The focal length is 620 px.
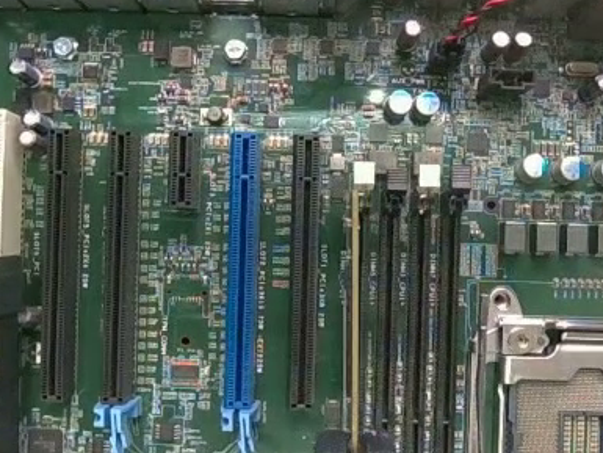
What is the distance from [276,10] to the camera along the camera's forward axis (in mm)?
211

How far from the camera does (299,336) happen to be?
201 millimetres

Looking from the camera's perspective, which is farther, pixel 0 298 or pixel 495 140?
pixel 495 140

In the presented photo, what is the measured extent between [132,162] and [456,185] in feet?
0.348

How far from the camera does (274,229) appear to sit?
211mm

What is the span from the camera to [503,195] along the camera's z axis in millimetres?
210

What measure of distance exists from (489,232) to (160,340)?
0.388ft

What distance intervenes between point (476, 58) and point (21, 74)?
0.153m

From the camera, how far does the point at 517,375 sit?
0.660ft

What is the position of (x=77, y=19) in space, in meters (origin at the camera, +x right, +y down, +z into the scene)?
(-0.077, -0.071, 0.216)

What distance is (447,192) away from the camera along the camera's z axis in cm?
20.6

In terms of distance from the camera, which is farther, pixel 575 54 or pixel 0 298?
pixel 575 54

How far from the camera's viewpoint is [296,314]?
20.2cm

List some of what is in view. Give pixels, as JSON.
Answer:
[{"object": "ram", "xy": [356, 318]}]

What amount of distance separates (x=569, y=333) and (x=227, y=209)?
0.123 metres

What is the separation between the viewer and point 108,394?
0.658 feet

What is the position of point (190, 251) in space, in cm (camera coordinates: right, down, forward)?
(-3.8, 0.9, 21.1)
